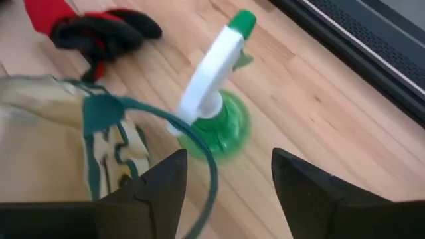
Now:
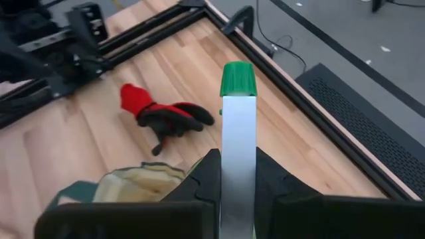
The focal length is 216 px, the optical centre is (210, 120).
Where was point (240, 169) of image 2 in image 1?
moved
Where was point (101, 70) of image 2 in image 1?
out of view
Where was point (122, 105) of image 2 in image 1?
[33, 25]
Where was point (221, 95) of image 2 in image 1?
moved
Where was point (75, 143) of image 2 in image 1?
out of view
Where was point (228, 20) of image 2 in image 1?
out of view
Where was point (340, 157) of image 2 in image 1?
[333, 61]
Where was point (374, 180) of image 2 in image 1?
[377, 85]
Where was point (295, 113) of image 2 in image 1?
[273, 12]
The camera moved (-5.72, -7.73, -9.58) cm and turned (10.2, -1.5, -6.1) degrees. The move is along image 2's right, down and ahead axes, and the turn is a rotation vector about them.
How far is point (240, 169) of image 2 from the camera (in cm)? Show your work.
Match in image 1: it moved, so can't triangulate
Estimated depth ≈ 8.5 cm
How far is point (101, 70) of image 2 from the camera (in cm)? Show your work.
Match in image 1: out of view, so can't triangulate
Estimated depth ≈ 50.6 cm
